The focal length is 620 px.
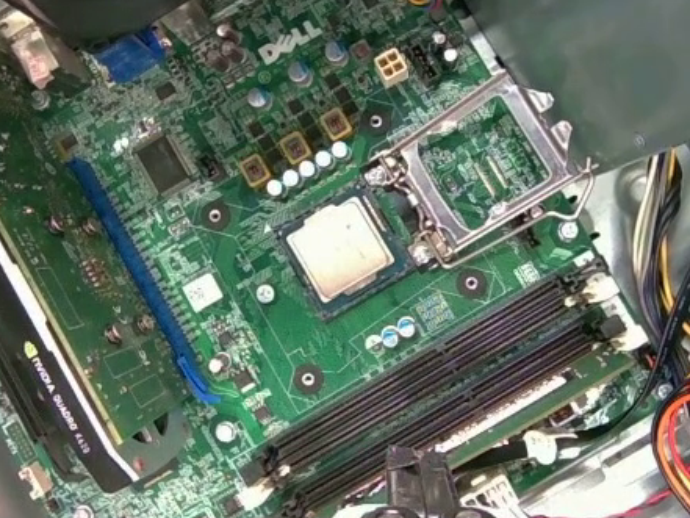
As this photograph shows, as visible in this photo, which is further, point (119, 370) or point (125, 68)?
point (125, 68)

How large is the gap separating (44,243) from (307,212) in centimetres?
9.4

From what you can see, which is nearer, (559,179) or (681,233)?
(559,179)

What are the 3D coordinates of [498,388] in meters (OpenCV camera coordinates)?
(0.059, 0.050, 0.237)

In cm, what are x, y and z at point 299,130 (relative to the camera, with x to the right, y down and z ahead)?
(-1.8, -5.2, 24.9)

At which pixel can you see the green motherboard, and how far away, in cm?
(243,345), 25.2 cm

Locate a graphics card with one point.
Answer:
[24,299]

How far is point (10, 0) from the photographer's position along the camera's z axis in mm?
160

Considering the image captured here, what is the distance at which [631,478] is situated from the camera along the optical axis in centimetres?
24.5

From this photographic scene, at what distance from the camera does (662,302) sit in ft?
0.76

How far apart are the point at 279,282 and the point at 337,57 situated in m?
0.09

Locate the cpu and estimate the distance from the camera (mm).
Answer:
(348,252), 242 mm

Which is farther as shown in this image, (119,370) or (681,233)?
(681,233)

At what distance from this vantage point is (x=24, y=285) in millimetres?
185

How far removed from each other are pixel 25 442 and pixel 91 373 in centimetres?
10.0

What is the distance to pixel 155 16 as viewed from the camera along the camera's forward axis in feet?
0.66

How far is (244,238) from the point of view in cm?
25.2

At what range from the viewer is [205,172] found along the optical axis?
0.25 meters

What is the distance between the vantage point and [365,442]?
0.24m

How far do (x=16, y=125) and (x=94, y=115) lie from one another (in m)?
0.04
